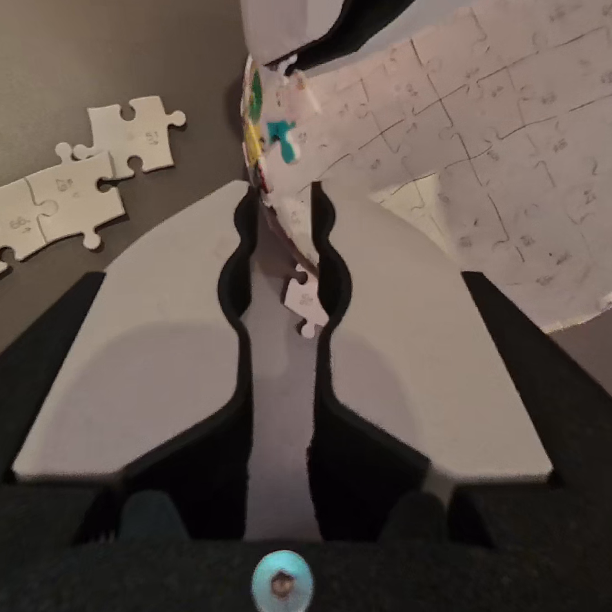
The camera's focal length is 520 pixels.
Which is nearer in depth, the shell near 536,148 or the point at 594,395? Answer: the point at 594,395
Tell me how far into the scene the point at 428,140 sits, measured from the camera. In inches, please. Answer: 7.9 inches
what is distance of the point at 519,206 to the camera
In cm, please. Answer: 18.7 centimetres
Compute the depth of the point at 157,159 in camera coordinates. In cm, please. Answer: 18.6 centimetres
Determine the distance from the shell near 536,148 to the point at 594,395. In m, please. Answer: 0.134 metres
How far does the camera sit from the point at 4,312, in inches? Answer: 7.0 inches
